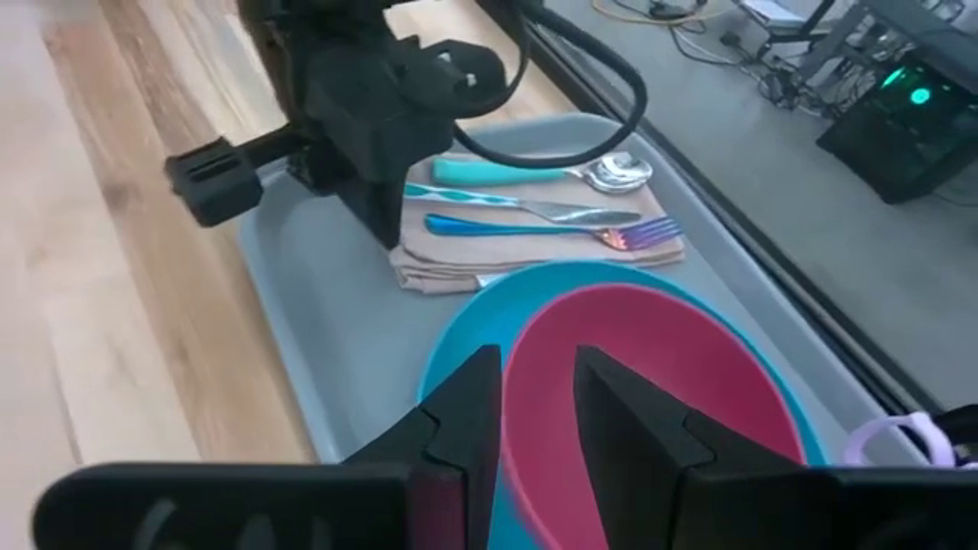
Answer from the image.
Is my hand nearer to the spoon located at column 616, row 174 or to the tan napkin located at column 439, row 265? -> the tan napkin
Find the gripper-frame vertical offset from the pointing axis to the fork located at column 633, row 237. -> down by 5.6 cm
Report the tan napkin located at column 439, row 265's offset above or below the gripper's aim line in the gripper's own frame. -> down by 5.5 cm
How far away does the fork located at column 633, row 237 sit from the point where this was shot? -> approximately 40.6 cm
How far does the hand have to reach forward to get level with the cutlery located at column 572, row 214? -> approximately 30.1 cm
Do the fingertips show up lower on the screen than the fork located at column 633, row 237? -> yes
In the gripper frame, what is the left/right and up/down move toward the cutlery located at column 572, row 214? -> right by 5.4 cm and down by 3.8 cm
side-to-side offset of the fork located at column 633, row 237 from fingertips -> right by 10.4 cm
